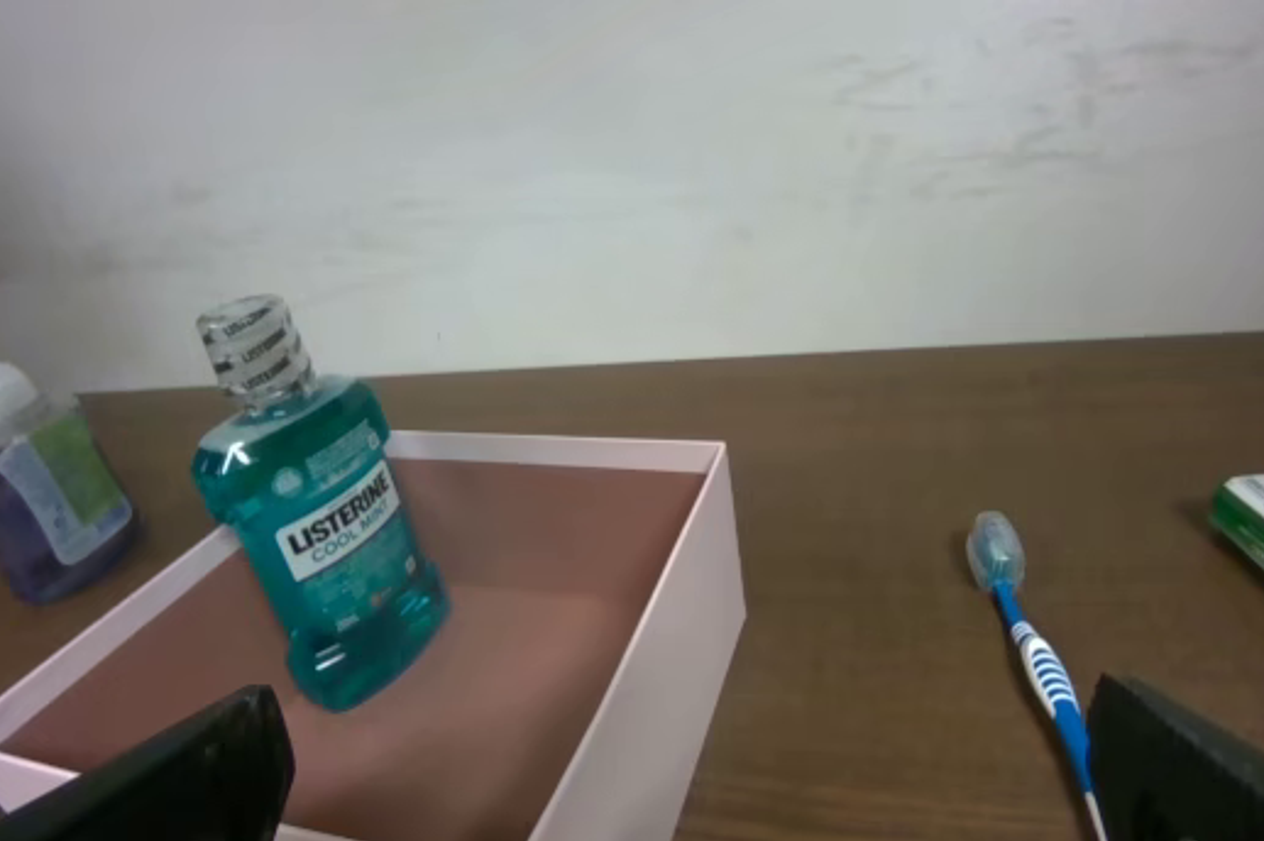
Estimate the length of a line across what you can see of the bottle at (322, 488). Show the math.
True span ≈ 6.2 cm
Edges: (236, 531), (385, 457)
Apparent span = √((385 − 236)² + (531 − 457)²) = 166 px
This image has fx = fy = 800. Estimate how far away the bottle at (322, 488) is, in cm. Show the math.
Distance from the camera = focal length × true span ÷ apparent span = 800 × 6.2 ÷ 166 = 29.9 cm
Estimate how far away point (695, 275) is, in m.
0.611
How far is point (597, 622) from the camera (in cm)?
37.8
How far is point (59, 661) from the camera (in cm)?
26.1
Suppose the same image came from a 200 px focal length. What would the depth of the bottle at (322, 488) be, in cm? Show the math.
Distance from the camera = focal length × true span ÷ apparent span = 200 × 6.2 ÷ 166 = 7.5 cm
